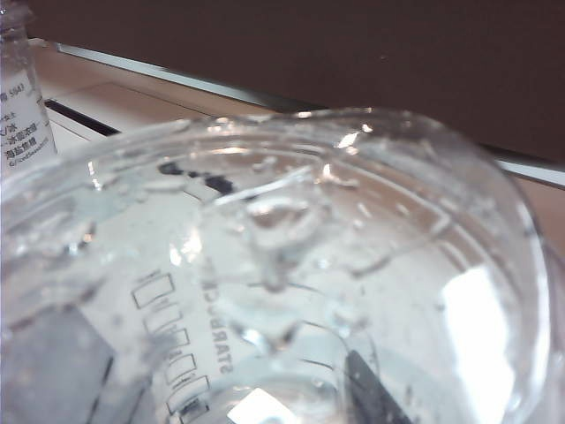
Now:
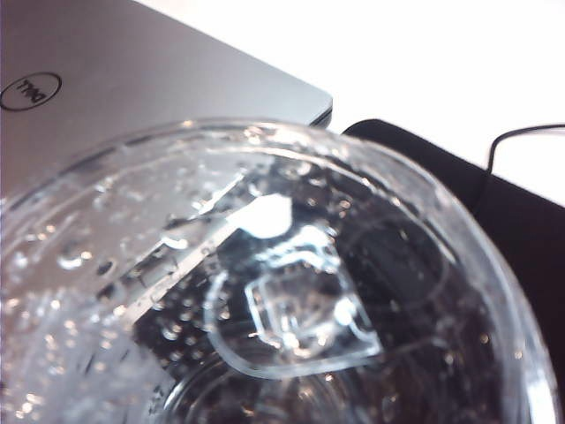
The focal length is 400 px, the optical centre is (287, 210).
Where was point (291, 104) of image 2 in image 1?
out of view
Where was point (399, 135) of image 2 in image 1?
out of view
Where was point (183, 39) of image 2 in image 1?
out of view
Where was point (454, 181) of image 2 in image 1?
out of view
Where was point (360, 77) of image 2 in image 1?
out of view
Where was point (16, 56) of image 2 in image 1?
out of view
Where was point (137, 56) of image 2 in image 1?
out of view
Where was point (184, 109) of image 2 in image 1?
out of view
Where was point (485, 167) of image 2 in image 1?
out of view
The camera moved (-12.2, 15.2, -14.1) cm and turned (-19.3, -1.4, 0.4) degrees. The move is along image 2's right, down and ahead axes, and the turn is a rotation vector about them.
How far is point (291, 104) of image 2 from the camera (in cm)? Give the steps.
In image 1: out of view, so can't triangulate
Estimated depth ≈ 23.7 cm
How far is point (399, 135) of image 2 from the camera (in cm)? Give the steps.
In image 1: out of view, so can't triangulate
Estimated depth ≈ 23.7 cm
